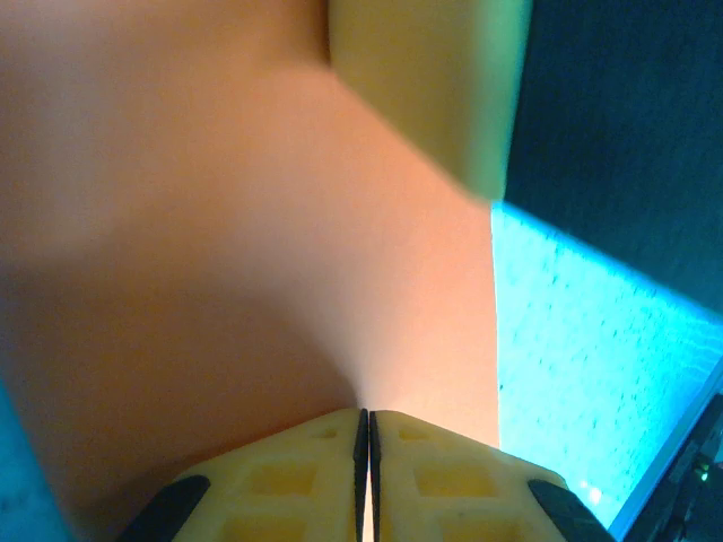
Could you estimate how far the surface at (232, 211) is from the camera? 2.6 inches
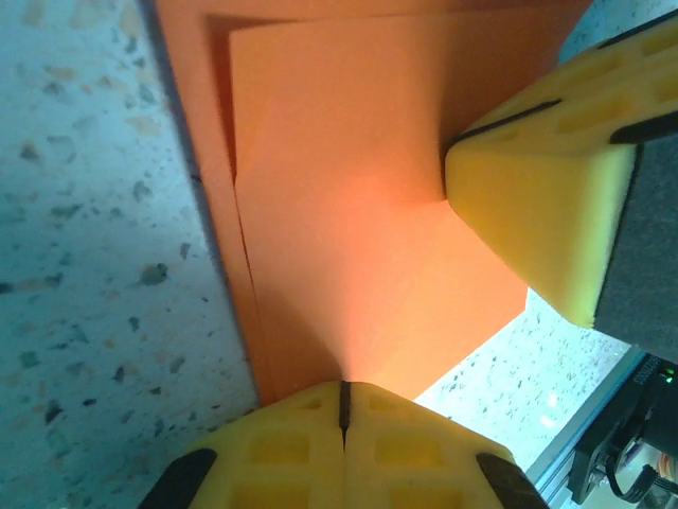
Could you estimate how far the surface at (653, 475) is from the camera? 10.1 inches
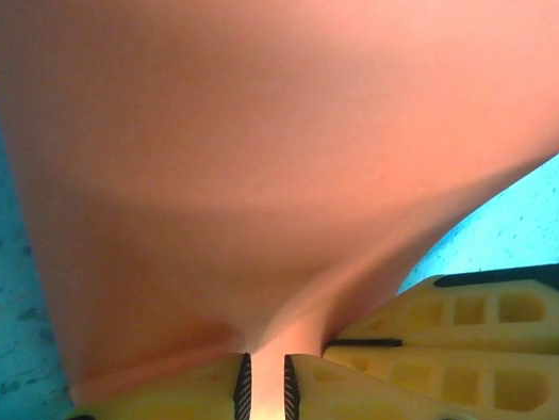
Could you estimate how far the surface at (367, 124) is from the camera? 4.0 inches
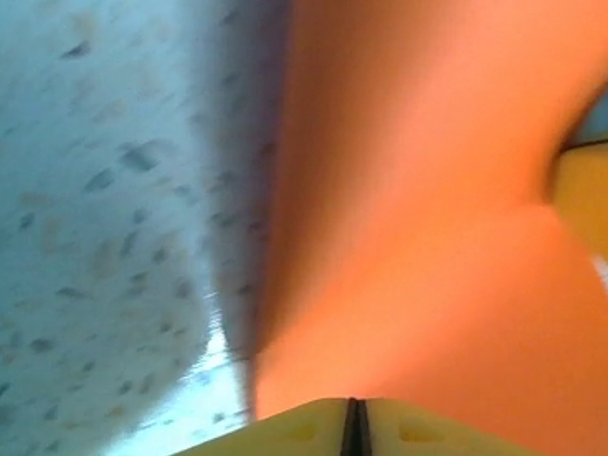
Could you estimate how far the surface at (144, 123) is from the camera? 3.5 inches
